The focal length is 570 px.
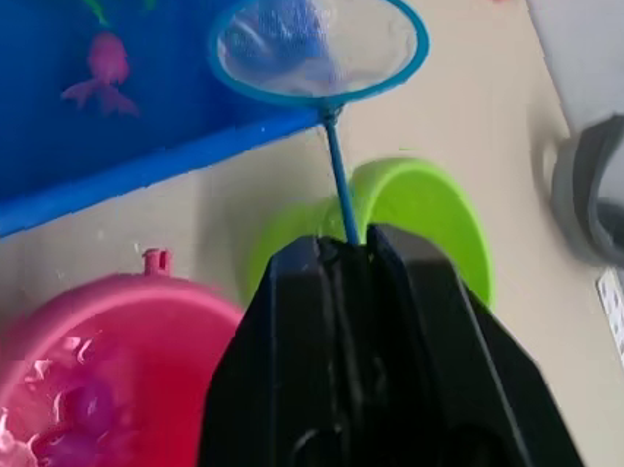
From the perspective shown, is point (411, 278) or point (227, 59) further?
point (227, 59)

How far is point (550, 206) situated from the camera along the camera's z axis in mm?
547

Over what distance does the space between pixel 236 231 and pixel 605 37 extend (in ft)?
1.65

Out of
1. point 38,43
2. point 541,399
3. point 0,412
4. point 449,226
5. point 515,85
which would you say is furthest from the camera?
point 515,85

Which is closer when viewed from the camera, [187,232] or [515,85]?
[187,232]

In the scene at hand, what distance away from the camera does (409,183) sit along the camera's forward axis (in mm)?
305

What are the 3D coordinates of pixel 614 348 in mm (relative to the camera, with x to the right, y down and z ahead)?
(318, 120, 602)

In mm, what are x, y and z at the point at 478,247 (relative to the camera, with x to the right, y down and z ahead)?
(93, 8, 321)

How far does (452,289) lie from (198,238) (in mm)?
220

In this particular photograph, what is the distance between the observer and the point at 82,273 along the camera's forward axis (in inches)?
9.15

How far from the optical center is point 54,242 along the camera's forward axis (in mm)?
225

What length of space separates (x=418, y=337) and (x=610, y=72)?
0.65m

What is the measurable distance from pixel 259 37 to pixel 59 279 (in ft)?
0.41

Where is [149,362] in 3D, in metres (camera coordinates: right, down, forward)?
(-0.064, 0.051, 0.227)

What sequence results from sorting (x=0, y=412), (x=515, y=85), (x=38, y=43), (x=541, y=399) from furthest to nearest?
(x=515, y=85), (x=38, y=43), (x=0, y=412), (x=541, y=399)

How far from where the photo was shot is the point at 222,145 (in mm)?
228

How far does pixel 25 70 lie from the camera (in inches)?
9.06

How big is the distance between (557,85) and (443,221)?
361 millimetres

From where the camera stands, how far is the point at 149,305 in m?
0.21

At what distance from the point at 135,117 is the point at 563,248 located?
44.2 cm

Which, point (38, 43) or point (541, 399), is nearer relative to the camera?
point (541, 399)

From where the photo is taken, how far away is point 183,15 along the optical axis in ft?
0.91

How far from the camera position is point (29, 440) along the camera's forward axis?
205 millimetres
